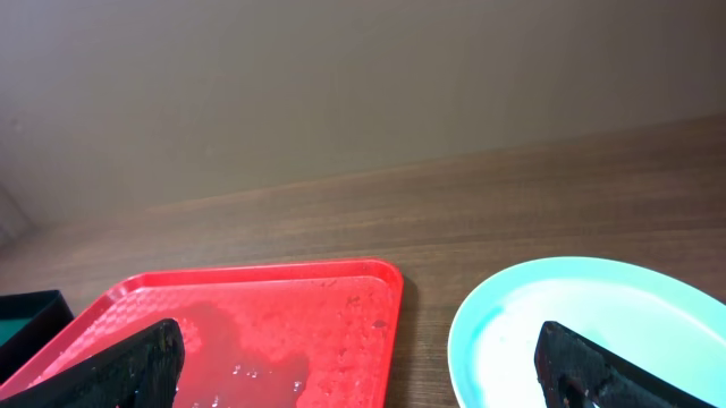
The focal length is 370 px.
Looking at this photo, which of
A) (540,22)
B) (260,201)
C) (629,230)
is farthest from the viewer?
(260,201)

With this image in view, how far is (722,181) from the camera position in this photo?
388mm

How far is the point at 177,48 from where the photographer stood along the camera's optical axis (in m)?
0.593

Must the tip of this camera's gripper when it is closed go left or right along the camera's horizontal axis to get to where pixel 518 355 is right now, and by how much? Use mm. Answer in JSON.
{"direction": "right", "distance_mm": 117}

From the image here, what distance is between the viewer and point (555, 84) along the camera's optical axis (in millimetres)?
522

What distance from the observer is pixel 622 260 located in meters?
0.330

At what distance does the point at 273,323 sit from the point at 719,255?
40.4 cm

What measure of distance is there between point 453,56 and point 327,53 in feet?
0.611

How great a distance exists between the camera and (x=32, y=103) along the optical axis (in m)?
0.701

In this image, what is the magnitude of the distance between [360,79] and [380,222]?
0.231 m

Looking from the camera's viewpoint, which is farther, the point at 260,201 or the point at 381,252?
the point at 260,201

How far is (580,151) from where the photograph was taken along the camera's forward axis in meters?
0.520

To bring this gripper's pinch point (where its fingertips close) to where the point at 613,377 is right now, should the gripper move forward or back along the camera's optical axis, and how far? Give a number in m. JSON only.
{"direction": "back", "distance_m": 0.028}

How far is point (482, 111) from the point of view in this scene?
55.9 cm

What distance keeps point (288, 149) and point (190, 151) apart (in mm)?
198

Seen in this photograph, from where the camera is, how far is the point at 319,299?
385 mm

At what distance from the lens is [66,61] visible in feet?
2.105

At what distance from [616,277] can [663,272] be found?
5.7 cm

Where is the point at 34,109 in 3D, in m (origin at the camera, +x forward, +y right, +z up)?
(0.706, -0.630, 0.181)

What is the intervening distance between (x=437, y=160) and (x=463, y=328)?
0.372 meters

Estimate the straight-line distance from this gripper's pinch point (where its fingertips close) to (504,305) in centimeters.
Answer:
24.2

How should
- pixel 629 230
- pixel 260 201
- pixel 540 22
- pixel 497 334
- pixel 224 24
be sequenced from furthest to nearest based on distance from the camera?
pixel 260 201 > pixel 224 24 > pixel 540 22 > pixel 629 230 > pixel 497 334

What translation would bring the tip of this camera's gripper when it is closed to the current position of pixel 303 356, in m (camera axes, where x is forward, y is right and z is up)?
(0.230, -0.050, -0.102)

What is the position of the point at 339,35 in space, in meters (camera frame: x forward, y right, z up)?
(0.540, -0.029, 0.246)

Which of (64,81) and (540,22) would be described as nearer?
(540,22)

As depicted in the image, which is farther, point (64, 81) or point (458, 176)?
point (64, 81)

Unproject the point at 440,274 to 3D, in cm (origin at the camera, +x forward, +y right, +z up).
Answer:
(37.6, 8.3, -7.4)
